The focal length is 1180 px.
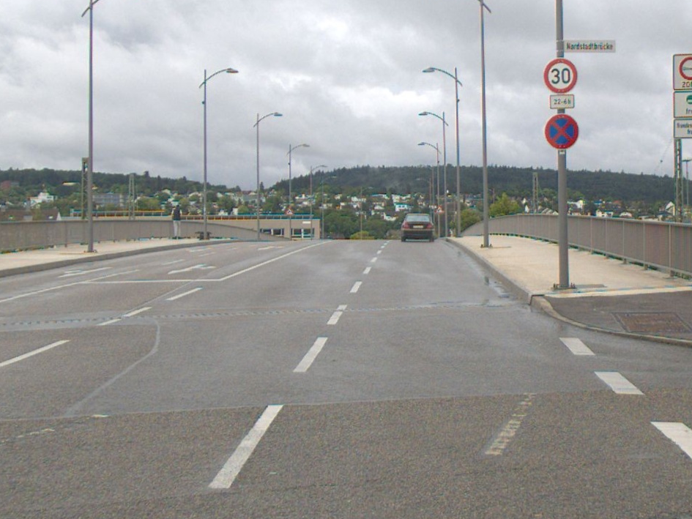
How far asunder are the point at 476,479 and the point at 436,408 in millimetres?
2702

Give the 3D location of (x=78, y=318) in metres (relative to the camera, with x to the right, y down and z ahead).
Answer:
(-3.94, 0.83, 17.91)

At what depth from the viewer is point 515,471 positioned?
730 cm

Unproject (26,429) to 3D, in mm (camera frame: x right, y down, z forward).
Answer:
(-2333, 1185, 8931)

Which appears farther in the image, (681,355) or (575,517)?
(681,355)

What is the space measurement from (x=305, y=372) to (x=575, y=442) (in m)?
4.14

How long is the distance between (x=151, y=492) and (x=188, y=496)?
12.5 inches

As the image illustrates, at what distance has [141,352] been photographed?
13.5 metres

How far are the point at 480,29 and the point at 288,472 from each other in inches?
1346

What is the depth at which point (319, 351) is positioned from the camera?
13.6m

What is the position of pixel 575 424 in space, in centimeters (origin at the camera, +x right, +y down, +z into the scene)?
(177, 121, 906)

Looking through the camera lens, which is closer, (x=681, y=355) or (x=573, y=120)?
(x=681, y=355)

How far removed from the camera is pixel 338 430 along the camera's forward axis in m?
8.80

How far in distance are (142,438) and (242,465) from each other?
49.1 inches

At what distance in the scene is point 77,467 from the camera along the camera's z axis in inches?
296

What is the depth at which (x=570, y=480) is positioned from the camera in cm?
716

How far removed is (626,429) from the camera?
868 centimetres

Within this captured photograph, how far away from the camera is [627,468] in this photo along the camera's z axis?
7.46 m

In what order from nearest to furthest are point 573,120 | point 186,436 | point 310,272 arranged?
point 186,436 → point 573,120 → point 310,272

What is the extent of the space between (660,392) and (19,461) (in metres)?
5.74

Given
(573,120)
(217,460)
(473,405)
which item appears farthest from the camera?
(573,120)

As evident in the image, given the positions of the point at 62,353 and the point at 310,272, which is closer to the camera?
the point at 62,353

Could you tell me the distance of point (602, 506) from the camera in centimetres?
651
